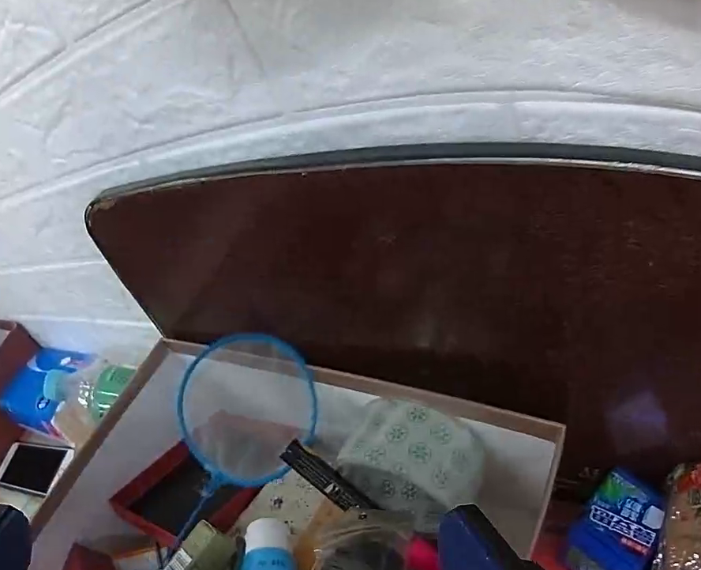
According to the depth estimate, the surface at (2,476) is 0.445 metres from the camera.
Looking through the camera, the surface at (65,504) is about 0.280 metres away.
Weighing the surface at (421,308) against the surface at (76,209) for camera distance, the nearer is the surface at (421,308).
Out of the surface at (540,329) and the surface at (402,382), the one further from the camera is the surface at (402,382).
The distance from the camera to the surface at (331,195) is 0.212 metres.
